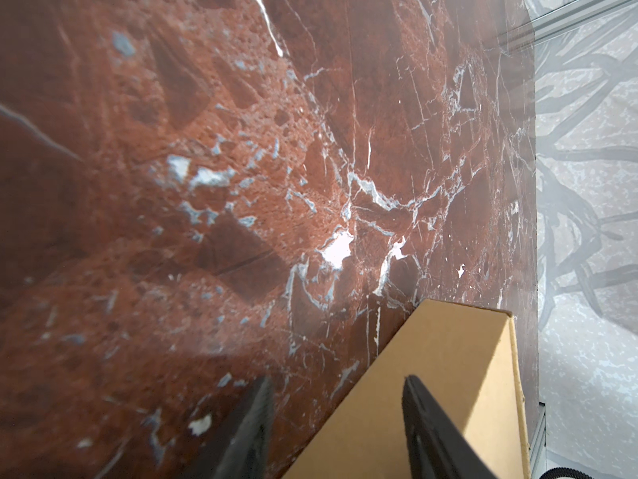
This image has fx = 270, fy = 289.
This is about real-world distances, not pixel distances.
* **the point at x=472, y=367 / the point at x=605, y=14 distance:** 71.6 centimeters
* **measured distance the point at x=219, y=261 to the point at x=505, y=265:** 36.9 centimeters
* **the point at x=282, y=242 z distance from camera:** 10.5 centimeters
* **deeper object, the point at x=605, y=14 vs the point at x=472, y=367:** the point at x=605, y=14
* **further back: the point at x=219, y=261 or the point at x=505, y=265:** the point at x=505, y=265
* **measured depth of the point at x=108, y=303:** 7.1 centimeters
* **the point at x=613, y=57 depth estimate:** 45.1 centimeters
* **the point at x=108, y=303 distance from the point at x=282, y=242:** 5.3 centimeters
